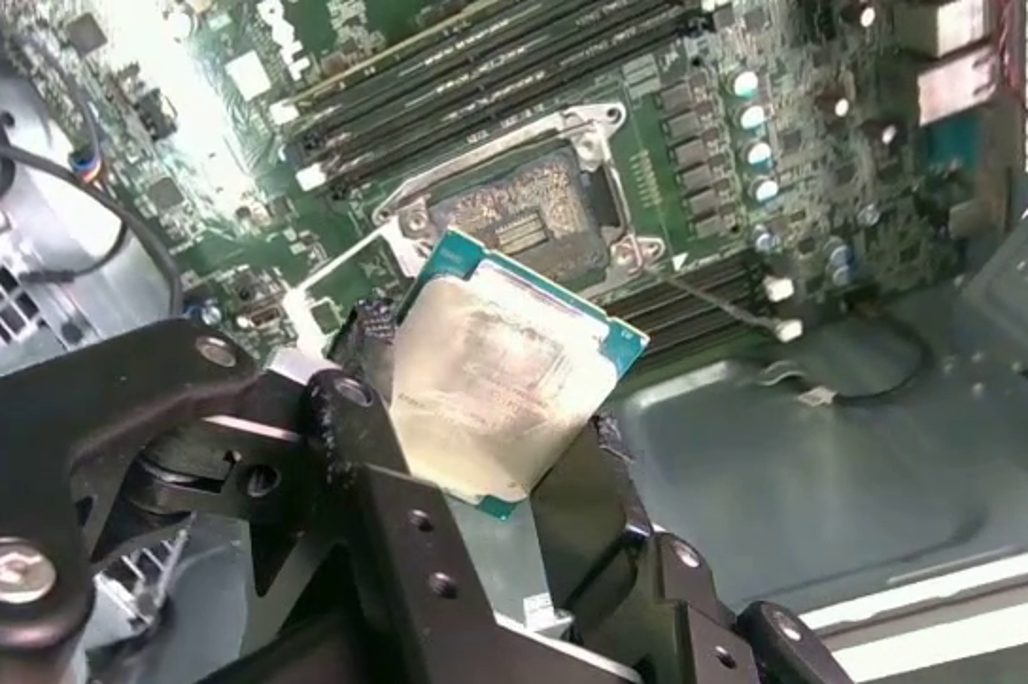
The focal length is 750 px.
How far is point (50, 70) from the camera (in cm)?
26.8
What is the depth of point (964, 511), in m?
0.229
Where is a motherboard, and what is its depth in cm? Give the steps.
Pixel: (711, 165)
Edge pixels: (108, 181), (1004, 181)
Apparent size = 1004 - 108 = 896 px
Real size ~ 32.9 cm
Distance = focal length * real size / apparent size = 750 * 32.9 / 896 = 27.5 cm
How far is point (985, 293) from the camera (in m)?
0.252
